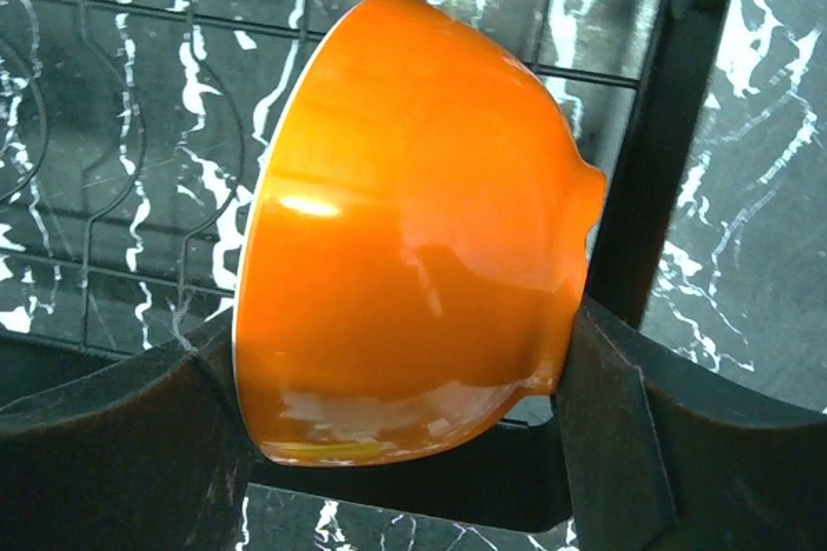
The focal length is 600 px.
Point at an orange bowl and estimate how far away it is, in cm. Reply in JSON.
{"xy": [428, 205], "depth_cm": 10.2}
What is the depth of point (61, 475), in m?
0.06
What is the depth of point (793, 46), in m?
0.19
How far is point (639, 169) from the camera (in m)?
0.21
